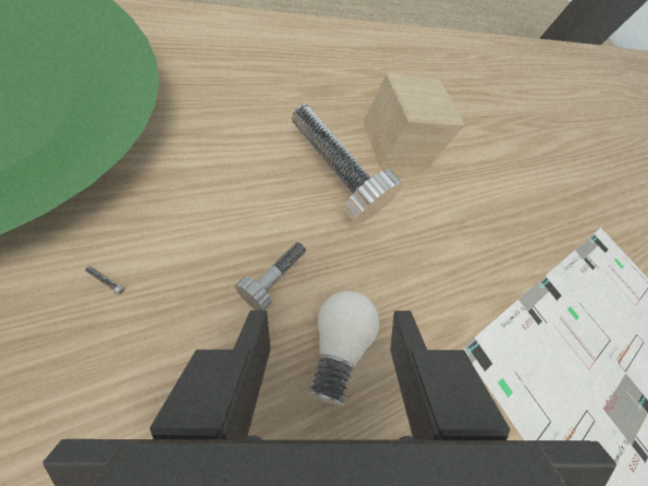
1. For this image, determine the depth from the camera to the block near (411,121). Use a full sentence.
The z-distance from the camera to the block near (411,121) is 18.4 centimetres.
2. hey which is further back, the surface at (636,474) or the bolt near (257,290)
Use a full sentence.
Checking the surface at (636,474) against the bolt near (257,290), the farther from the camera turns out to be the surface at (636,474).
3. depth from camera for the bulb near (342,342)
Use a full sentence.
Relative to the camera, the bulb near (342,342) sits at a depth of 13.2 centimetres.
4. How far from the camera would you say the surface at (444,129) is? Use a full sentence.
The camera is separated from the surface at (444,129) by 19.8 centimetres.
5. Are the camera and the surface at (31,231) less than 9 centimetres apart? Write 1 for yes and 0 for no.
0
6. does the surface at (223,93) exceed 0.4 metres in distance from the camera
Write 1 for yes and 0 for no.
0
